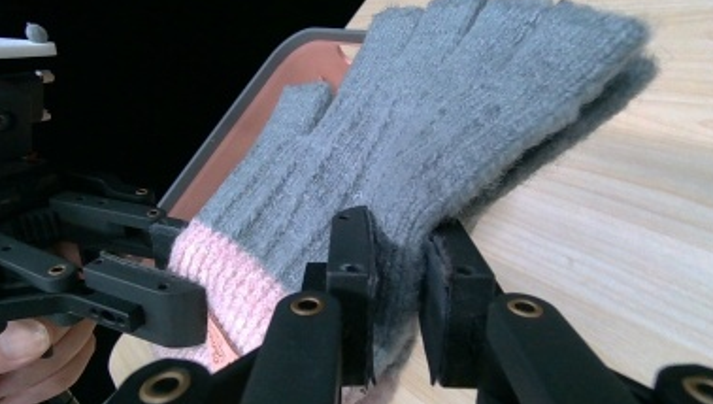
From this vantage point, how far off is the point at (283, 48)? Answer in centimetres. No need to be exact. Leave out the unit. 38
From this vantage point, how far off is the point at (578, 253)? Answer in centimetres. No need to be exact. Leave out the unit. 25
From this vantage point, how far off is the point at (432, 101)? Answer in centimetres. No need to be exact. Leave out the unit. 10
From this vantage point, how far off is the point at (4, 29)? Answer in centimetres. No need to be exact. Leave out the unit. 70
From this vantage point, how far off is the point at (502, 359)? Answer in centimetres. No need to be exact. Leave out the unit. 6
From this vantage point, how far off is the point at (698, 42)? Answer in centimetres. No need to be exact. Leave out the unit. 27
